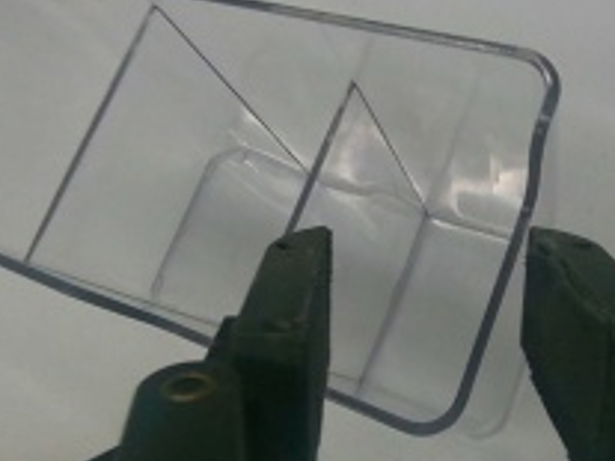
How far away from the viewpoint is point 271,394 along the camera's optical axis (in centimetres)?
7.3

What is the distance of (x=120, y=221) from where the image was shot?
0.806 ft

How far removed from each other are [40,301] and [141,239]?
0.05m

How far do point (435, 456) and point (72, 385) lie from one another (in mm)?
129

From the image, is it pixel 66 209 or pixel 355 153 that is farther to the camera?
pixel 66 209

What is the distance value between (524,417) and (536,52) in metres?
0.12

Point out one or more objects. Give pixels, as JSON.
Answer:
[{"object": "clear tray", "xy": [188, 168]}]

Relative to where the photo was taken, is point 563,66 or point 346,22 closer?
point 563,66

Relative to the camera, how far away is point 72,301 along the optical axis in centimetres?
24.3

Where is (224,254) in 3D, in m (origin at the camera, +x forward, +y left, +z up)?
(0.225, 0.028, -0.008)

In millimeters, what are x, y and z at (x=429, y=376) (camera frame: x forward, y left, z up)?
(187, -36, -43)

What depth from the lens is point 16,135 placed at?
279 mm

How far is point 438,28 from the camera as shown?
0.722ft

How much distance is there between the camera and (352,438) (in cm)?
19.0

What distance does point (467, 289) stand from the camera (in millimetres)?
190

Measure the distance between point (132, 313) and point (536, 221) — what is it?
5.51 inches

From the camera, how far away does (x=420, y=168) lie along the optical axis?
207 mm

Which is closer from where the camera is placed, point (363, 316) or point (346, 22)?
point (363, 316)
